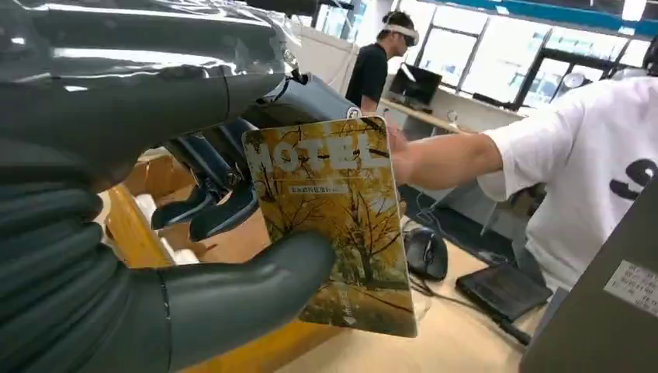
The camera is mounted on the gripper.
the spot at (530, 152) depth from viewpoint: 516 millimetres
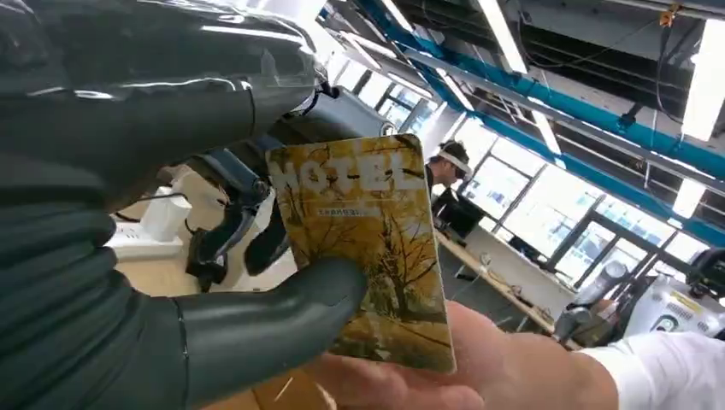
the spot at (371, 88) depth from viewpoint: 4561 millimetres
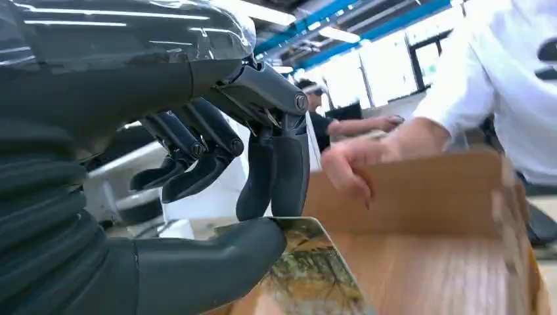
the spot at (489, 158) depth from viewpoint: 178 millimetres
